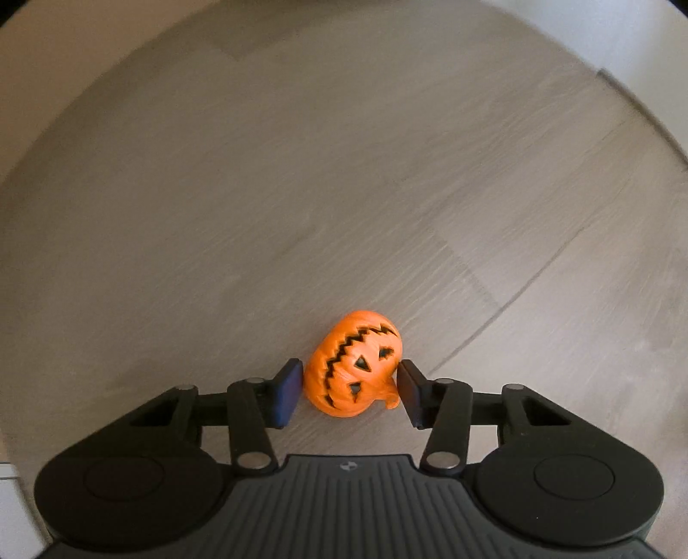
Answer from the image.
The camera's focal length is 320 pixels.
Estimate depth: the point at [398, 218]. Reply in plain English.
18.2 centimeters or so.

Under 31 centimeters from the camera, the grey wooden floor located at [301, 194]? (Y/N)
Y.

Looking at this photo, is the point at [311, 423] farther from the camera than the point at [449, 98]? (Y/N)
N.

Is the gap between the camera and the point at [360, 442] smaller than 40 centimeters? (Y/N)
Y.

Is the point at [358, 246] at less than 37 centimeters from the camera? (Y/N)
Y.

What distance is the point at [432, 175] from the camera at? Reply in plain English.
Around 18.8 centimeters.

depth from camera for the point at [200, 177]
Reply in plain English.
That's 17.9 centimeters.

